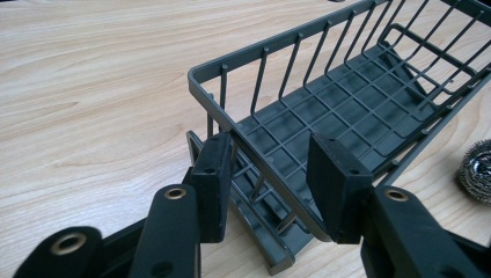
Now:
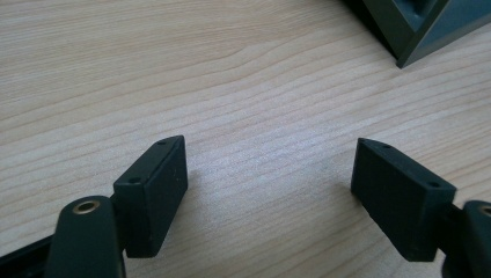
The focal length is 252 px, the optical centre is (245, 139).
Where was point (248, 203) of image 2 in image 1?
out of view
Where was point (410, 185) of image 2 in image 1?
on the gripper
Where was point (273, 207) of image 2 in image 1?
out of view
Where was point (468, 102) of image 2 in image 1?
out of view
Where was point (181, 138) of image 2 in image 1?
on the gripper
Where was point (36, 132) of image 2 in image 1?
out of view
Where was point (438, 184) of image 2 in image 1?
on the gripper
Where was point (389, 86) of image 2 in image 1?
out of view
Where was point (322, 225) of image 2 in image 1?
out of view
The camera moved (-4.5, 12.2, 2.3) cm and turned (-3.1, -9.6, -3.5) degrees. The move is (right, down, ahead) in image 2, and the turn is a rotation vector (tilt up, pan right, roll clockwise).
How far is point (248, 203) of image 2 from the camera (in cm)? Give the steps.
Match in image 1: out of view, so can't triangulate
Depth by eye: about 10.5 cm
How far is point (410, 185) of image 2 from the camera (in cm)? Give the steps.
Match in image 1: it moves with the camera, so can't triangulate
Depth by eye: about 6.2 cm
